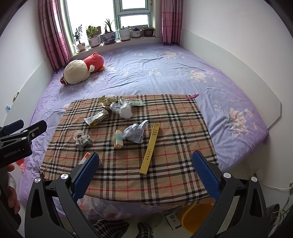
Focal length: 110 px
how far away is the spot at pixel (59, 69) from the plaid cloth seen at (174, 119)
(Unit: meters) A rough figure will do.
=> 1.80 meters
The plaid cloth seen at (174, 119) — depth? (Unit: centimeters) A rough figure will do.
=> 36 centimeters
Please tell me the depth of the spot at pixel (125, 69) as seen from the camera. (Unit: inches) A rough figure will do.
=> 44 inches
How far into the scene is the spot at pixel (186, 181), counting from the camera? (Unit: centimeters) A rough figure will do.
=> 23 centimeters
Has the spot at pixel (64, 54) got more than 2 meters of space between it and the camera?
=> No
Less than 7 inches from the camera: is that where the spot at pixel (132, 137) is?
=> No
